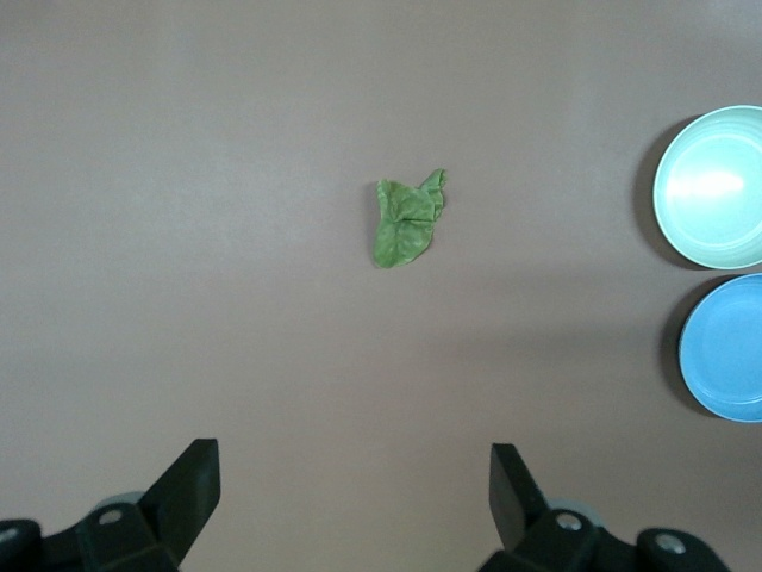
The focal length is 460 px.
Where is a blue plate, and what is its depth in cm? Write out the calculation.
Position in the image: (720, 342)
Opposite edges: (720, 285), (720, 415)
Apparent size = 415 - 285 = 130 px
True size ≈ 17.1 cm
Distance = focal length · true size / apparent size = 460 · 17.1 / 130 = 60.5 cm
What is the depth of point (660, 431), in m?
0.615
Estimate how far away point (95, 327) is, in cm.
60.7
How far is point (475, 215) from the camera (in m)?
0.588
